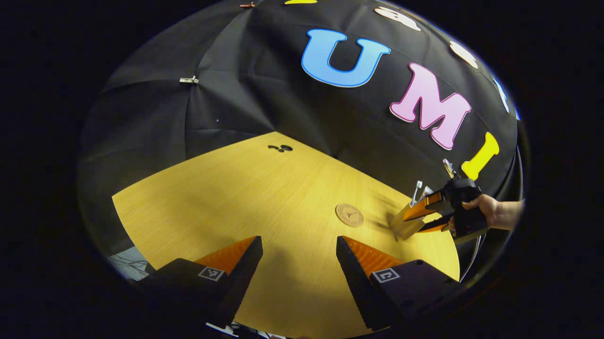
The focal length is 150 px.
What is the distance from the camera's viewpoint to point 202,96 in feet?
1.652

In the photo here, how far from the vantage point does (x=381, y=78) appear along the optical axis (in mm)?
401

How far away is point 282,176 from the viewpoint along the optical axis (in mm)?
419

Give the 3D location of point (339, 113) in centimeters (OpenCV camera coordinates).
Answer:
(15.7, -27.6, 55.8)

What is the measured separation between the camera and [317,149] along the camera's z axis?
0.709m

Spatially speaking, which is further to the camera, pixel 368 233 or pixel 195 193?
pixel 368 233

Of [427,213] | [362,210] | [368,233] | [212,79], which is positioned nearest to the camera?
[427,213]

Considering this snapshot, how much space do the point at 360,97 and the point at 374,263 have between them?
0.593 meters

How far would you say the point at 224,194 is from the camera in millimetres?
283

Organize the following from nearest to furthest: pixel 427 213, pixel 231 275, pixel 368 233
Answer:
pixel 231 275 < pixel 427 213 < pixel 368 233

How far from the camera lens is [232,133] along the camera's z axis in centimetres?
66.2

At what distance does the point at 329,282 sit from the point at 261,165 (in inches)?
14.82

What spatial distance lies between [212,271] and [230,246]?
1.95 inches

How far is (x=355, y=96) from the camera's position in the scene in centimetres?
48.5

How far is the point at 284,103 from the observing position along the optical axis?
1.996ft

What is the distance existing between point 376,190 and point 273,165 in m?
0.432

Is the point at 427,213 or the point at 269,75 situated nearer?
the point at 427,213

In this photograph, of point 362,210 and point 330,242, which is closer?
point 330,242

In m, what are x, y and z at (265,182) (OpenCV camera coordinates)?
(-0.089, 0.026, 0.370)

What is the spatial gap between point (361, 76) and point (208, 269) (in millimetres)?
662

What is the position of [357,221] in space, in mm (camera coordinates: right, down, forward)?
(145, 141, 354)

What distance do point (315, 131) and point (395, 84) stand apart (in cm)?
42.4

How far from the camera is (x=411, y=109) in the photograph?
42.0 centimetres
